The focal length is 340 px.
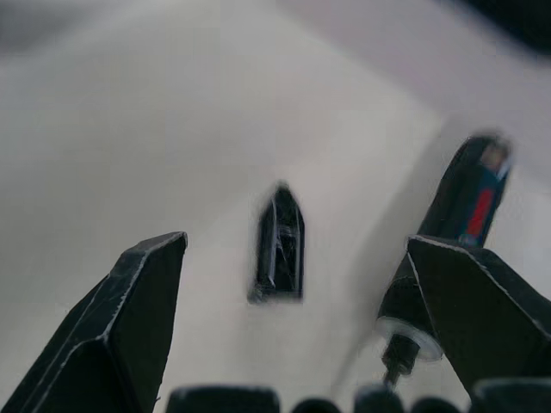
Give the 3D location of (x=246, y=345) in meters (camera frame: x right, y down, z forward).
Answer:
(-0.016, 0.067, 0.162)

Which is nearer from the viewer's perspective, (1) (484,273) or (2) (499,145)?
(1) (484,273)

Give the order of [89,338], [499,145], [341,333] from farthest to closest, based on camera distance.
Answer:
1. [499,145]
2. [341,333]
3. [89,338]

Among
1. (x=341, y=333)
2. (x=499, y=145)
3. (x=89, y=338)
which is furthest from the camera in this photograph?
(x=499, y=145)

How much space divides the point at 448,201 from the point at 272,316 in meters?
0.128

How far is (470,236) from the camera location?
0.190 meters

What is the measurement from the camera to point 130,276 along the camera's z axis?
0.222 ft

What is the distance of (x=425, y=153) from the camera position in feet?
0.835

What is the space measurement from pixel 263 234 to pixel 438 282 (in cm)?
11.6

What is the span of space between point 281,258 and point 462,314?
11.2 cm

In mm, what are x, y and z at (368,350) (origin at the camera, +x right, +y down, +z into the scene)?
(47, 76, 175)

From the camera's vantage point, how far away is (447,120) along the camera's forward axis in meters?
0.276

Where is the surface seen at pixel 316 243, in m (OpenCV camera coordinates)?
(0.022, 0.022, 0.198)

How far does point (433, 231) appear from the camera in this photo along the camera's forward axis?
0.199 metres

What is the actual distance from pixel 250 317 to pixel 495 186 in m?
0.171

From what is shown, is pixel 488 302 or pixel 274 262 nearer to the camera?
pixel 488 302

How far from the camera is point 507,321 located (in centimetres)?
6.4

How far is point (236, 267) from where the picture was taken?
180 millimetres

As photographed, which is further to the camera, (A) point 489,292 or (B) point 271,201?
(B) point 271,201

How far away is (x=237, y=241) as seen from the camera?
18.7 centimetres

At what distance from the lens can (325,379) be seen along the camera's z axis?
0.539 feet

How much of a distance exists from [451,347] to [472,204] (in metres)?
0.146

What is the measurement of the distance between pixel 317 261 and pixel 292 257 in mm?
17
